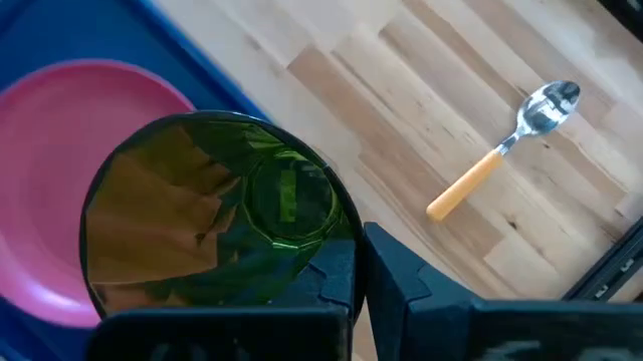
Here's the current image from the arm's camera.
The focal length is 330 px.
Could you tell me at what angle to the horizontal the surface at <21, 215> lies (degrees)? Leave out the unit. 30
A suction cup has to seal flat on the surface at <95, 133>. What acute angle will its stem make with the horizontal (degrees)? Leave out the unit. 81
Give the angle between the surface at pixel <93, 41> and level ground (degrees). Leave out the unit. 1
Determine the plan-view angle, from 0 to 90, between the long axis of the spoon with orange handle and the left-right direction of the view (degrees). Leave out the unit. 45
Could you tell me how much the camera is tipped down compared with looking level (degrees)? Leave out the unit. 88
